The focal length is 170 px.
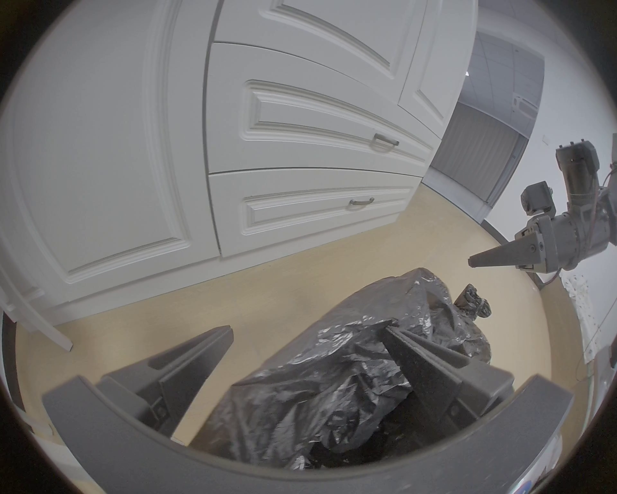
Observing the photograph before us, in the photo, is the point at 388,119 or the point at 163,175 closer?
the point at 163,175

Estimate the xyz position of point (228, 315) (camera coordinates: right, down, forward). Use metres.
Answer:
(-0.175, 0.148, 0.330)

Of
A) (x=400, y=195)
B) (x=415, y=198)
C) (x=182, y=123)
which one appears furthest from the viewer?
(x=415, y=198)

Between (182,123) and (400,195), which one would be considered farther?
(400,195)

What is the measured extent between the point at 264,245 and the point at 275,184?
5.90 inches

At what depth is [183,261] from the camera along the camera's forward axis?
11.22 inches

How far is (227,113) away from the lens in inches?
6.73

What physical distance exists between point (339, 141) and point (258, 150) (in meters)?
0.165

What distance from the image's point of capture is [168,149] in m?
0.157

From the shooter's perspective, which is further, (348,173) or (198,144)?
(348,173)

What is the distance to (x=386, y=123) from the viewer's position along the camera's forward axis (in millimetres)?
315

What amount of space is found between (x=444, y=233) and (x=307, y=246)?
3.154 feet

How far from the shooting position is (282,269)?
1.482 ft

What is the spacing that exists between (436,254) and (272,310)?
0.769m

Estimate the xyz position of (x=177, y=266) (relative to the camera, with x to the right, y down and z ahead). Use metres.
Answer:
(-0.263, 0.038, 0.281)

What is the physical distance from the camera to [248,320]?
33.2cm

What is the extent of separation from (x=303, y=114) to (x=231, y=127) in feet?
0.380

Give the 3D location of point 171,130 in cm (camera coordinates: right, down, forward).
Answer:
(-17.2, -14.7, 14.5)

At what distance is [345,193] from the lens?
0.420 metres

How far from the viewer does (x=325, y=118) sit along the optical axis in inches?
9.72

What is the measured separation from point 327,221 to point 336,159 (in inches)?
6.75

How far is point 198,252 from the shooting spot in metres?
0.294

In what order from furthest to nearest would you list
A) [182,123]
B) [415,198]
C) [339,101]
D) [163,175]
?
[415,198] → [339,101] → [163,175] → [182,123]
